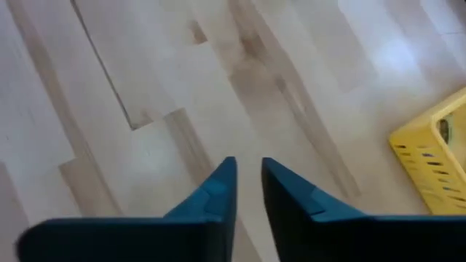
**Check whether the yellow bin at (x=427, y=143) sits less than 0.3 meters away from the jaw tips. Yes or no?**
yes

